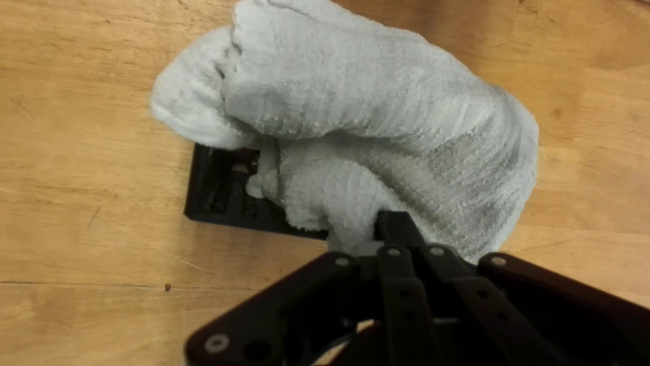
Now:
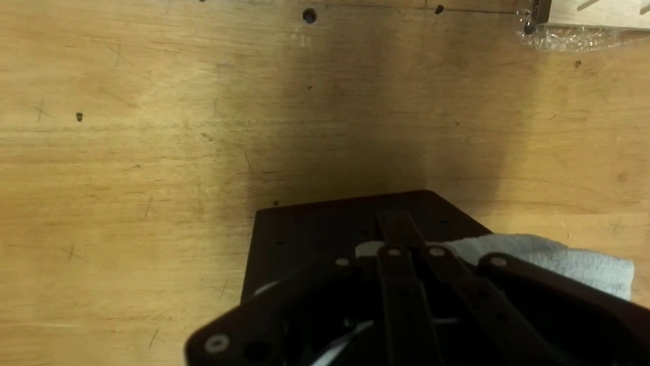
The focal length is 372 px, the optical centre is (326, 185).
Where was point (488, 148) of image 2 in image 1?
hidden
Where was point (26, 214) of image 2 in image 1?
out of view
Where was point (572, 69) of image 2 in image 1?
[516, 4]
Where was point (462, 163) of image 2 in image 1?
hidden
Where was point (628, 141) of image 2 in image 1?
[563, 79]
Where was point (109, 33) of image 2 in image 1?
out of view
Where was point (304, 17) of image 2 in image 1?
out of view
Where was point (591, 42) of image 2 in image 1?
out of view
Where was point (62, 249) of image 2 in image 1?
[9, 99]
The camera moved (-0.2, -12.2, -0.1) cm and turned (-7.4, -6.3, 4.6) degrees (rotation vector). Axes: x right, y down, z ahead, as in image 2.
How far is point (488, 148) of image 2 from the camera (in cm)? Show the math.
In image 1: hidden, so can't triangulate
Estimated depth ≈ 28.9 cm
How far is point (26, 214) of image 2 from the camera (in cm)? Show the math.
In image 1: out of view, so can't triangulate
Estimated depth ≈ 25.9 cm
